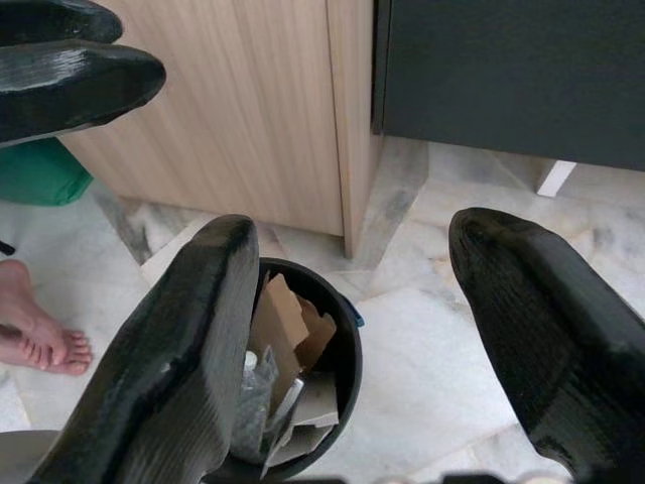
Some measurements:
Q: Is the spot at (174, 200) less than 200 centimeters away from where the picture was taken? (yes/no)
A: Yes.
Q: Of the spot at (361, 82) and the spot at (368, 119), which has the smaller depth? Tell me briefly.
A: The spot at (361, 82), I think.
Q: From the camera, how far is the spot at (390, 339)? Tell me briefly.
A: Around 77.2 centimeters.
